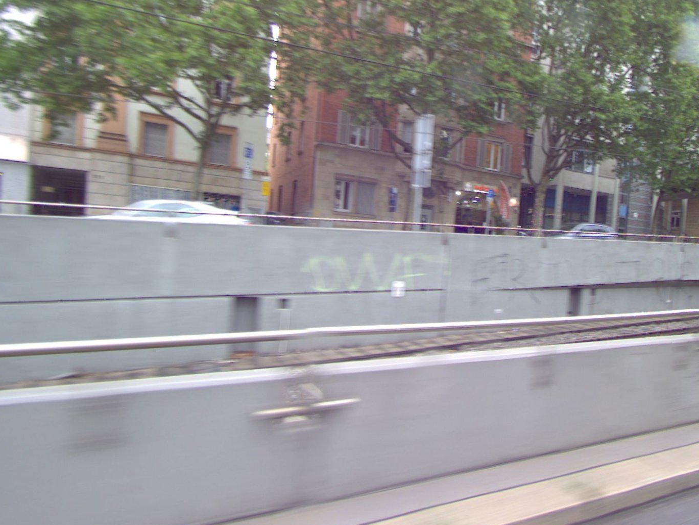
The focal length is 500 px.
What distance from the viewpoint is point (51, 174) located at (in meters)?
30.0

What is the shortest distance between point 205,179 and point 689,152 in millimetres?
29321

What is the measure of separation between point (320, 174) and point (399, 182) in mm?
5231

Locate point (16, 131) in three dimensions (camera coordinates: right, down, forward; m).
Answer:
(-15.46, -5.86, 24.87)

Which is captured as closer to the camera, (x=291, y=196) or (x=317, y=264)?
(x=317, y=264)

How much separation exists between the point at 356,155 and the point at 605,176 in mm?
21375

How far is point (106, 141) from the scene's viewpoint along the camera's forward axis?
26186 mm

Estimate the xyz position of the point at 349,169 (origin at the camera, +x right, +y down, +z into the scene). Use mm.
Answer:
(47, -5448, 30735)

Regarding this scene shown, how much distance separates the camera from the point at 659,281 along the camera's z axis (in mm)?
16955

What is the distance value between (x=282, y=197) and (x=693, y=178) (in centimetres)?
2867

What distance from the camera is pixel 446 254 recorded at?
13.0 meters

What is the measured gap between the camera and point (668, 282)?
1731 centimetres

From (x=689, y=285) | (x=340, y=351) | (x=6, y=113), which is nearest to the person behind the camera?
(x=340, y=351)

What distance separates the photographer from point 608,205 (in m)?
38.7

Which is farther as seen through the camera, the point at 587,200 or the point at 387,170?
the point at 587,200

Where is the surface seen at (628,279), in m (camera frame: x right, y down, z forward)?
(9.30, 0.56, 16.05)

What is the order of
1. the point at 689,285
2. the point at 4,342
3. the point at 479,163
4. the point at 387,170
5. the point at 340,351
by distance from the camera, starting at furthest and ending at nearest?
the point at 479,163 → the point at 387,170 → the point at 689,285 → the point at 340,351 → the point at 4,342

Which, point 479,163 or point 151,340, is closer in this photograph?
point 151,340

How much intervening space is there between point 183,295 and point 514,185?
2958cm

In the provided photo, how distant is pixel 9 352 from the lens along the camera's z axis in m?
9.43

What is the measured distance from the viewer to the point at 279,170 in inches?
1530

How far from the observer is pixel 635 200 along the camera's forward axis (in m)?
40.9

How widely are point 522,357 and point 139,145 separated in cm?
2315
